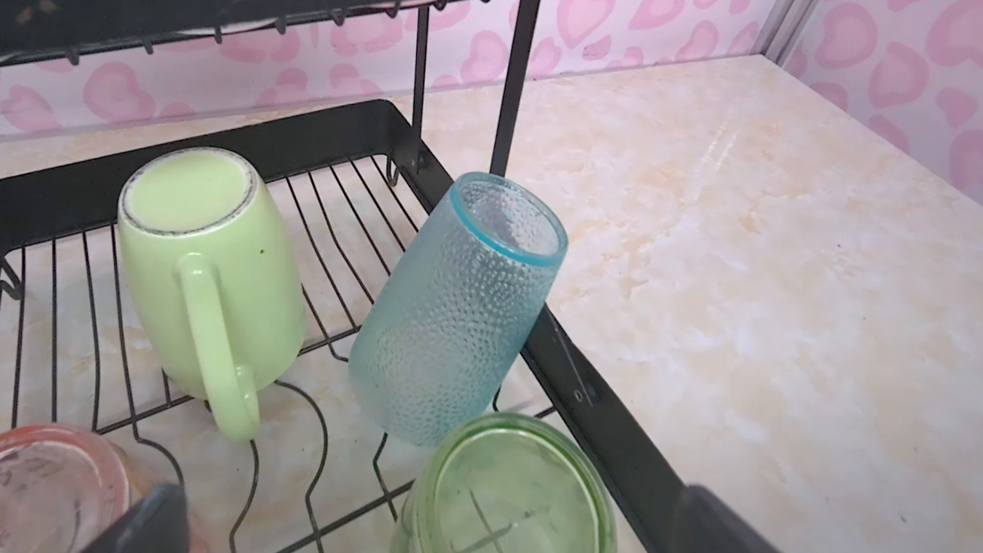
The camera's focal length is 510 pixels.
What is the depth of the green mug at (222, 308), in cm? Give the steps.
Real span ≈ 13.0 cm
Opposite edges: (174, 152), (259, 425)
Span in pixels = √((259 - 174)² + (425 - 152)²) = 286 px
Distance from the camera = focal length × real span / span in pixels = 510 × 13.0 / 286 = 23.2 cm
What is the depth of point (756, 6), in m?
0.64
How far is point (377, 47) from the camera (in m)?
0.53
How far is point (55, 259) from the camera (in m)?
0.35
